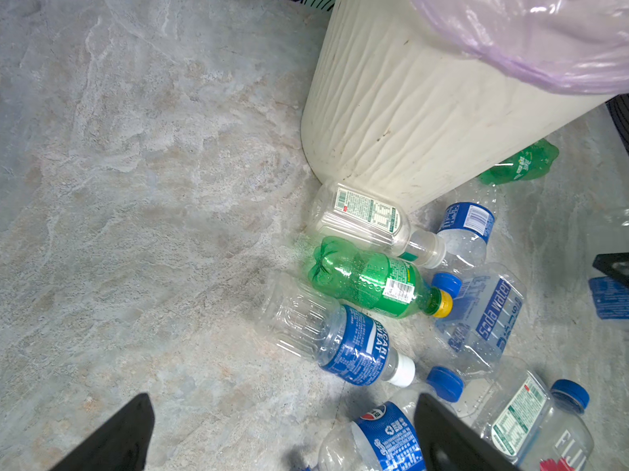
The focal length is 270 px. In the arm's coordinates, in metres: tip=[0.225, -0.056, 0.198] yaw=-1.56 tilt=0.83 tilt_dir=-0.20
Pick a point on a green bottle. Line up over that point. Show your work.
Green bottle: at (376, 281)
Going straight down, the gripper lands at: (239, 370)
Gap right in the image ≈ 0.130 m
Gap up in the image ≈ 0.079 m
Image right, in the arm's axes = (cos(yaw), sin(yaw)) = (cos(-1.56), sin(-1.56)) = (0.011, -1.000)
Image up, in the arm's axes = (-sin(yaw), cos(yaw)) = (1.000, 0.011)
Move = gap right × image right + gap up × image up = 0.130 × (0.011, -1.000) + 0.079 × (1.000, 0.011) = (0.080, -0.129) m
New position = tip + move = (0.225, -0.056) + (0.080, -0.129) = (0.305, -0.185) m
Distance to move = √(0.080² + (-0.129)²) = 0.152 m
Lined up already (within 0.02 m)? 0.152 ≥ 0.02, so no
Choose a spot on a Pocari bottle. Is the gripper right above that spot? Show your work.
Pocari bottle: at (315, 326)
Going straight down, the gripper lands at: (239, 370)
Gap right in the image ≈ 0.061 m
Gap up in the image ≈ 0.036 m
Image right, in the arm's axes = (cos(yaw), sin(yaw)) = (cos(-1.56), sin(-1.56)) = (0.011, -1.000)
Image up, in the arm's axes = (-sin(yaw), cos(yaw)) = (1.000, 0.011)
Move = gap right × image right + gap up × image up = 0.061 × (0.011, -1.000) + 0.036 × (1.000, 0.011) = (0.037, -0.061) m
New position = tip + move = (0.225, -0.056) + (0.037, -0.061) = (0.262, -0.117) m
Distance to move = √(0.037² + (-0.061)²) = 0.071 m
Lined up (within 0.02 m)? 0.071 ≥ 0.02, so no
